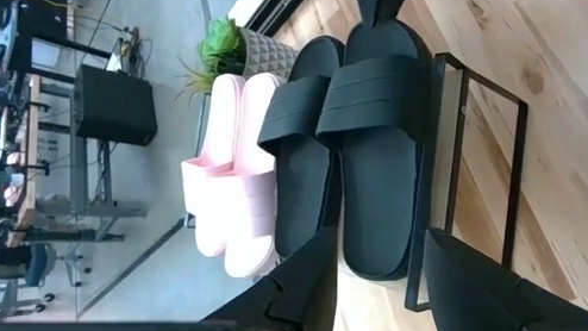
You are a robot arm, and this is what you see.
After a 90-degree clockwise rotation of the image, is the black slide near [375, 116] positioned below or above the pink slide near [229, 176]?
below

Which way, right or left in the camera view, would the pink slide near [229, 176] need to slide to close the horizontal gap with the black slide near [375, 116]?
right

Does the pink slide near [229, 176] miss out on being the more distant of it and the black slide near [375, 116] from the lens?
no

